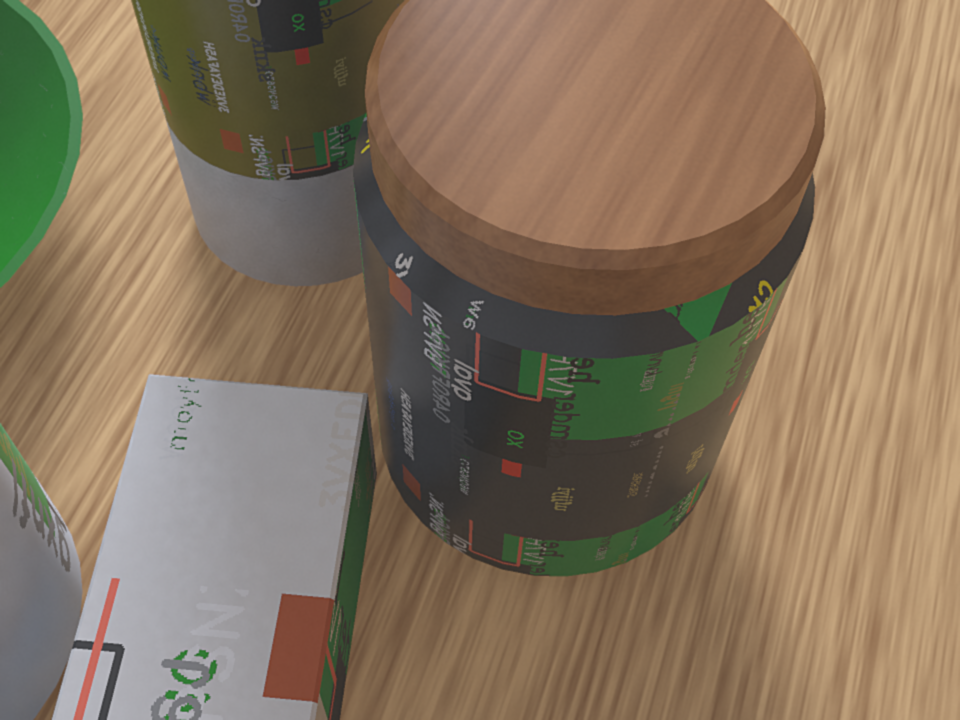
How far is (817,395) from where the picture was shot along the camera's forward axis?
28.2 centimetres

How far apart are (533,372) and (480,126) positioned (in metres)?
0.038

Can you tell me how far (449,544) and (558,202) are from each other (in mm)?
107

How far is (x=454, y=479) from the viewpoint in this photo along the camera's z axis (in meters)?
0.225

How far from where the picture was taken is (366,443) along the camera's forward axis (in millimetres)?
242

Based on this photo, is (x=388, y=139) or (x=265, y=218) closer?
(x=388, y=139)

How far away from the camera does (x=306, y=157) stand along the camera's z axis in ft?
0.841

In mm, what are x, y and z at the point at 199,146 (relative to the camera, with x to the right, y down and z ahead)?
(-62, -47, 260)

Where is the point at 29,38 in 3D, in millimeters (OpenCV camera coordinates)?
(-117, -84, 308)

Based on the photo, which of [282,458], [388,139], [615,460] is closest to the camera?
[388,139]

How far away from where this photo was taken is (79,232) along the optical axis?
11.93 inches

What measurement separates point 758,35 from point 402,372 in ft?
0.268

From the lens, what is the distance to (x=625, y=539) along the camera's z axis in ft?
0.785

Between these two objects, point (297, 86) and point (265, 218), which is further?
point (265, 218)

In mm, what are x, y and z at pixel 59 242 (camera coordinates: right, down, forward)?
(-107, -30, 301)

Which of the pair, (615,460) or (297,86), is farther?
(297,86)

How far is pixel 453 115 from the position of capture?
0.175 metres

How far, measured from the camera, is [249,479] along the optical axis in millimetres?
225

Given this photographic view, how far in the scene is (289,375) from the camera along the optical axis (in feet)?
0.923

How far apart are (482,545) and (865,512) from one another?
0.089 meters

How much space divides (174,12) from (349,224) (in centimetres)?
6.9

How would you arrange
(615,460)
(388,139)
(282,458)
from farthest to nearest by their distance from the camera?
(282,458), (615,460), (388,139)
